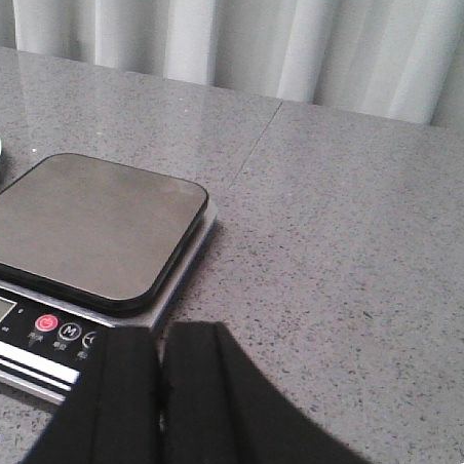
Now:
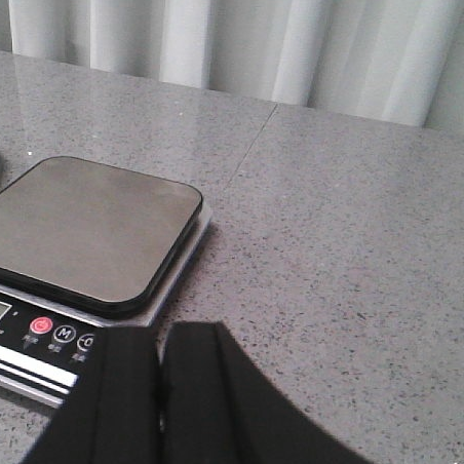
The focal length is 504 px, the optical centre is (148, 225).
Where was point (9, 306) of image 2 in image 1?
[15, 303]
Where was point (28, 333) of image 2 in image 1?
[33, 330]
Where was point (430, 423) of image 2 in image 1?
[438, 423]
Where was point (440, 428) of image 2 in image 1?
[448, 428]
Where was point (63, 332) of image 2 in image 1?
[68, 329]
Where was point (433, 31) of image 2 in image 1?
[440, 28]
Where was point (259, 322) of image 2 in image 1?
[265, 321]
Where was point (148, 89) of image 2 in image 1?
[152, 86]
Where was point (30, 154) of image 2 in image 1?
[34, 151]
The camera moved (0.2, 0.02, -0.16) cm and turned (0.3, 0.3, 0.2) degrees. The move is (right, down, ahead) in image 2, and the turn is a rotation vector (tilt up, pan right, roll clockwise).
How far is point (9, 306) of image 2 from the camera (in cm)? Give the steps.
Match in image 1: (15, 303)
Lens distortion: small
Without the rotation = (15, 303) rotated by (-0.3, -0.3, -0.2) degrees = (12, 306)
Shift in x = 12 - 9 = 3 px, too small to triangulate
Depth by eye ≈ 28.9 cm
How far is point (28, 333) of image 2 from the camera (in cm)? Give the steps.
Match in image 1: (33, 330)
Lens distortion: small
Without the rotation = (33, 330) rotated by (-0.3, -0.3, -0.2) degrees = (30, 333)
Shift in x = 30 - 28 = 2 px, too small to triangulate
Depth by eye ≈ 27.4 cm
